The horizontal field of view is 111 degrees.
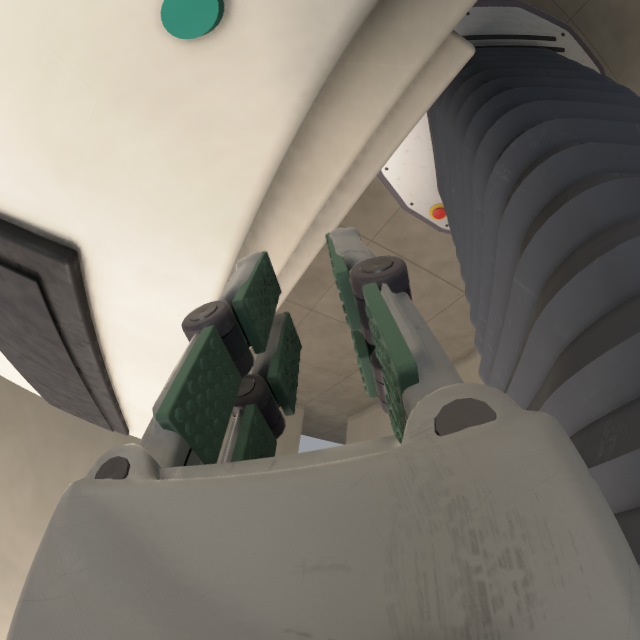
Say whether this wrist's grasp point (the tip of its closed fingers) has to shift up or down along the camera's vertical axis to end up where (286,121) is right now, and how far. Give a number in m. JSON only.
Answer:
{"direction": "up", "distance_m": 0.108}

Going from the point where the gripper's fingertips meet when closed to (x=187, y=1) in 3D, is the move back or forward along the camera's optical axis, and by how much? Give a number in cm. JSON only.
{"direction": "back", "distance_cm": 3.3}

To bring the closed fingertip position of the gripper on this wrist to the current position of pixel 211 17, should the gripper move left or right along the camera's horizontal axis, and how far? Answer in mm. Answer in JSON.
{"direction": "left", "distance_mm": 49}

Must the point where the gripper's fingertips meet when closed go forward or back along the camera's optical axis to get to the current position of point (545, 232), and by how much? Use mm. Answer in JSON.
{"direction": "forward", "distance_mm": 38}

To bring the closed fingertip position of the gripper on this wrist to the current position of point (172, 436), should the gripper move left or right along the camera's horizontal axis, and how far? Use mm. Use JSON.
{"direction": "left", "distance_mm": 26}

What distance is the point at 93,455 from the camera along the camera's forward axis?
1637mm

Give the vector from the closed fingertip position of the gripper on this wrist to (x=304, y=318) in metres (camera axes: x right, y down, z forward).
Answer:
(-0.072, -0.005, 1.466)

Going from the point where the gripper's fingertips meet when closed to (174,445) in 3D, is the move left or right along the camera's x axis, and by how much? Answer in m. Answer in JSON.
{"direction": "left", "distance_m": 0.026}

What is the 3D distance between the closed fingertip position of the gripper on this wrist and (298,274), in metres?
0.257

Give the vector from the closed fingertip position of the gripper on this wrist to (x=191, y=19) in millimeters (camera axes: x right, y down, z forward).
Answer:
(-60, -144, -25)

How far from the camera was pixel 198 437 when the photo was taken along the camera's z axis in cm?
6.4

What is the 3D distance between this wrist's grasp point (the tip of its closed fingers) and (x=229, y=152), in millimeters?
123

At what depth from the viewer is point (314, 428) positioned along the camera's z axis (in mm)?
3063

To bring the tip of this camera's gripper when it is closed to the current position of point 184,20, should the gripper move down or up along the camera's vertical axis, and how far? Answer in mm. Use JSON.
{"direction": "up", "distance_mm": 144}

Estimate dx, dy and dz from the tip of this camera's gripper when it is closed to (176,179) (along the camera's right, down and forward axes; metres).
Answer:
(-0.095, -0.093, 0.067)

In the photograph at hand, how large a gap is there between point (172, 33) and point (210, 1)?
2.6 cm

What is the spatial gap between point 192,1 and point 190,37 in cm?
2.0

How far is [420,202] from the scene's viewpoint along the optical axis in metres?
0.713

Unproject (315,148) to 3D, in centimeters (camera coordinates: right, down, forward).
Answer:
(-0.3, -12.7, 22.1)

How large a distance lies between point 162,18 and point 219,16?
3.0 centimetres
